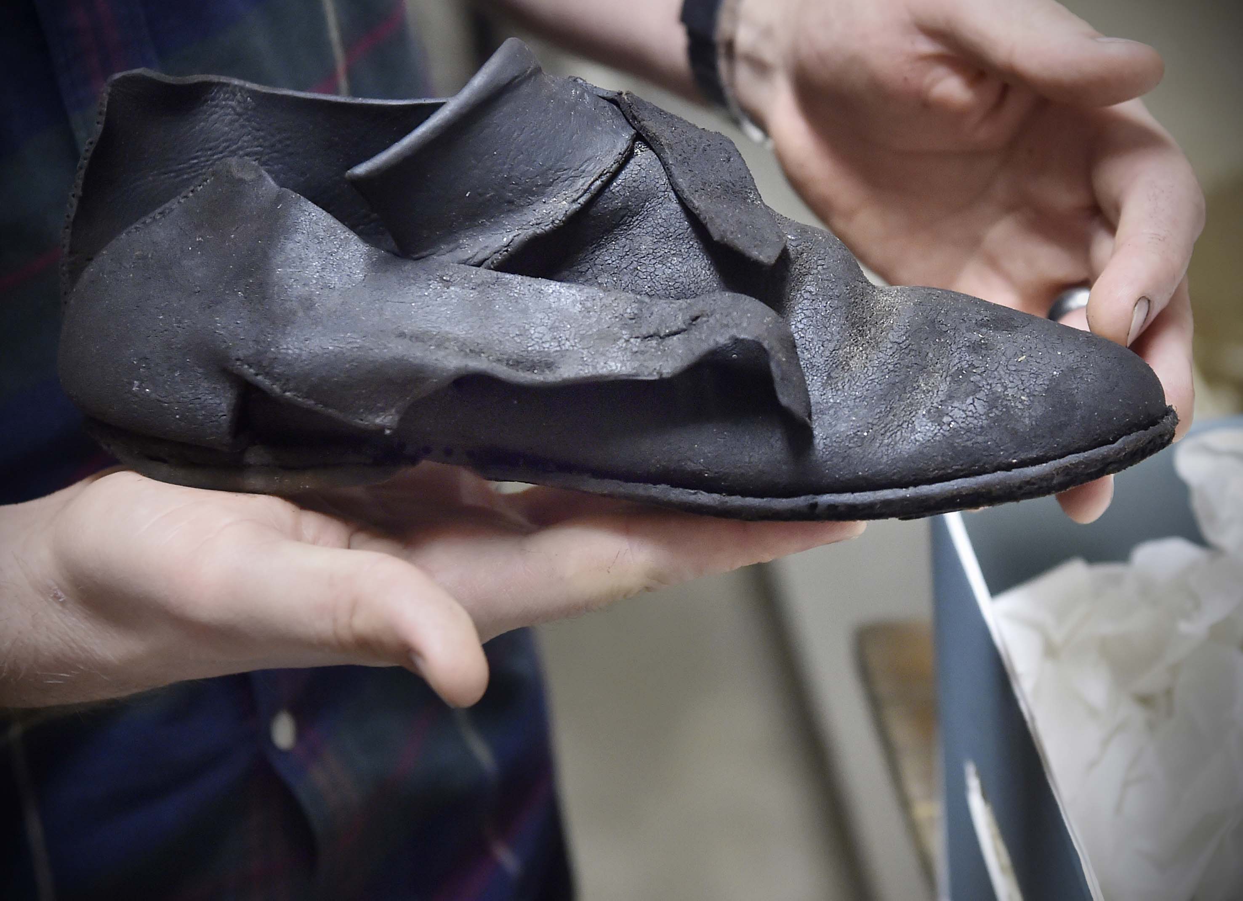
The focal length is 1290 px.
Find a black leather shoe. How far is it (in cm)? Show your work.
Location: (561, 311)
Opposite edges: (68, 236), (1172, 423)
Size in pixels = sqrt((1172 - 68)^2 + (423 - 236)^2) = 1120 px
Physical size: about 25.5 cm
Depth = focal length * physical size / size in pixels = 1290 * 25.5 / 1120 = 29.4 cm
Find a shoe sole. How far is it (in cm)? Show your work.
Location: (648, 491)
Opposite edges: (89, 424), (1162, 446)
Size in pixels = sqrt((1162 - 89)^2 + (446 - 424)^2) = 1073 px
Physical size: about 24.5 cm
Depth = focal length * physical size / size in pixels = 1290 * 24.5 / 1073 = 29.5 cm
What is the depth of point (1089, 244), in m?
0.365
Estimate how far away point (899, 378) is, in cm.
29.1
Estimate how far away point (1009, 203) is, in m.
0.385
